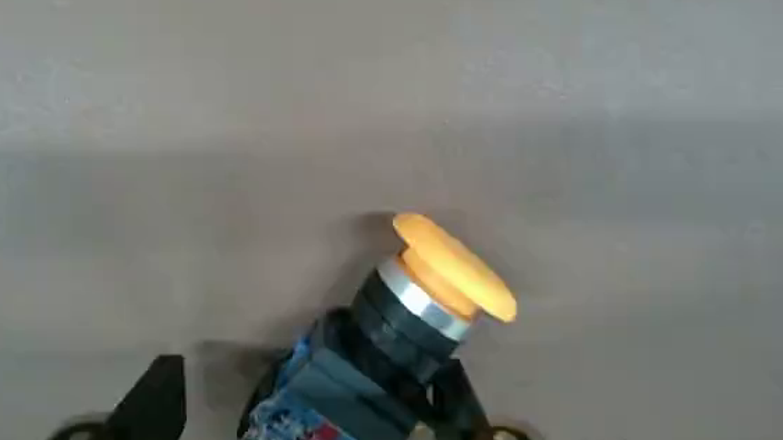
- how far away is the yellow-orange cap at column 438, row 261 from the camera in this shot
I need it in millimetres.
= 120
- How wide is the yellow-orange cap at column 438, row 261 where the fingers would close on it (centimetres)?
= 1.3
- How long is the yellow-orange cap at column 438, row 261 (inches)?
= 1.3
